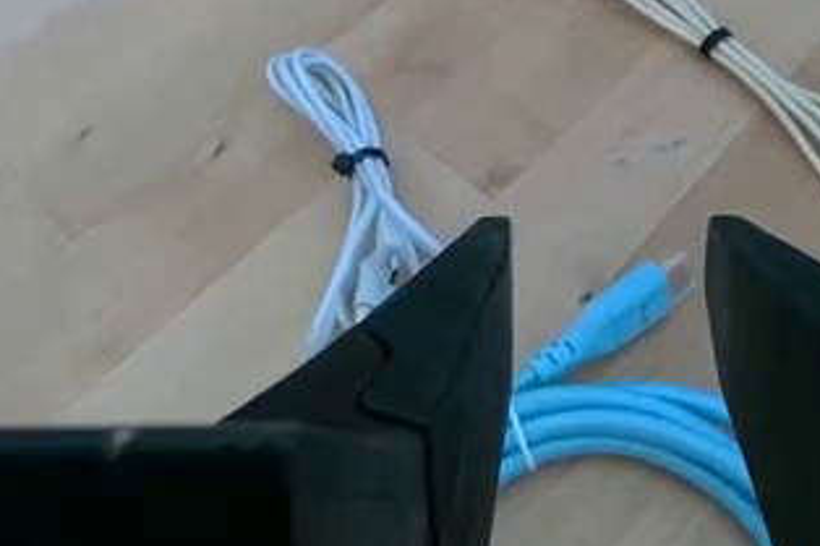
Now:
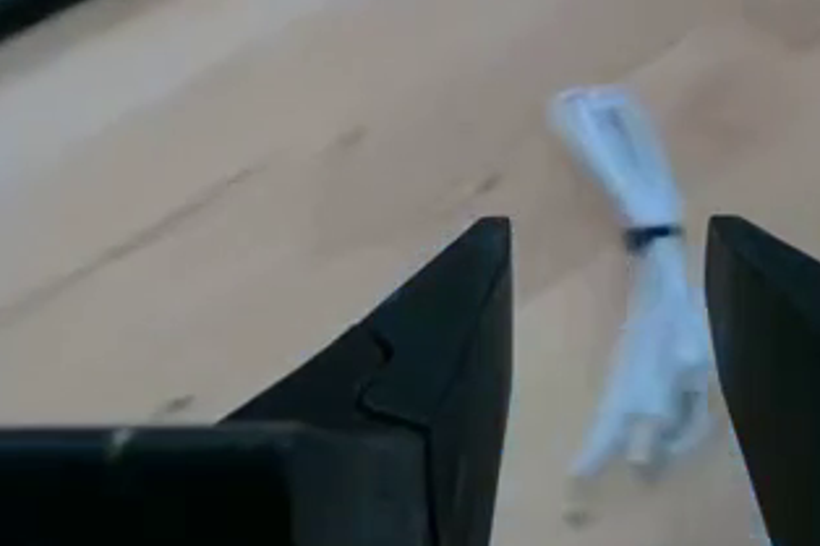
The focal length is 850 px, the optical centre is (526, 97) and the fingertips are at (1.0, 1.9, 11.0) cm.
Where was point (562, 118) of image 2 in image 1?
[275, 80]
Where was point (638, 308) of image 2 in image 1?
[353, 219]
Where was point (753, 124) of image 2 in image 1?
[447, 57]
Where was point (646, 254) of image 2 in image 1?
[353, 176]
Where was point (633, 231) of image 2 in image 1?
[338, 160]
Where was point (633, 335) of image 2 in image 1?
[349, 239]
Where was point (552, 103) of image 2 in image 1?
[266, 68]
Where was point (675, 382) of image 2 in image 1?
[382, 263]
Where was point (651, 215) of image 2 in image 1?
[353, 144]
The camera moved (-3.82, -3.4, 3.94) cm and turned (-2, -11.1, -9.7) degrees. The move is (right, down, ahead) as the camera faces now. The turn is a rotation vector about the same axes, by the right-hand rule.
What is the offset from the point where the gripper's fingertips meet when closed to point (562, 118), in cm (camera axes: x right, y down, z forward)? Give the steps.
Same point in image 1: (275, 80)
Lens distortion: small
With the camera's turn undone = (275, 80) rotated by (2, 11.1, 9.7) degrees = (454, 24)
Shift in x = 454 - 562 = -108 px
Pixels from centre = 454 - 526 = -72 px
Depth = (focal length * move right - pixels from centre * move ahead) / shift = (850 * (-3.82) - (-72) * 3.94) / (-108) = (-3247 - (-283.68)) / (-108) = -2963.32 / (-108) = 27.4 cm
Right of the camera = (x - centre x) * depth / focal length = (562 - 526) * 27.4 / 850 = 1.2 cm
Down from the camera = (y - centre y) * depth / focal length = (118 - 97) * 27.4 / 850 = 0.7 cm
From the fingertips = (right, down, depth) - fingertips = (1.2, 0.7, 27.4) - (1.0, 1.9, 11.0) = (0.2, -1.2, 16.4) cm
If I closed now, would that point be between the fingertips? no
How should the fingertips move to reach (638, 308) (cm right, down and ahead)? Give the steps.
Same point in image 1: (353, 219)
Lens distortion: small
With the camera's turn undone = (353, 219) rotated by (2, 11.1, 9.7) degrees = (505, 170)
Shift in y = 170 - 308 = -138 px
Pixels from centre = 170 - 97 = 73 px
Depth = (focal length * move down - pixels from centre * move ahead) / shift = (850 * (-3.4) - 73 * 3.94) / (-138) = (-2890 - 287.62) / (-138) = -3177.62 / (-138) = 23.0 cm
Right of the camera = (x - centre x) * depth / focal length = (638 - 526) * 23.0 / 850 = 3.0 cm
Down from the camera = (y - centre y) * depth / focal length = (308 - 97) * 23.0 / 850 = 5.7 cm
From the fingertips = (right, down, depth) - fingertips = (3.0, 5.7, 23.0) - (1.0, 1.9, 11.0) = (2.0, 3.8, 12.0) cm
If I closed now, would that point be between the fingertips? no
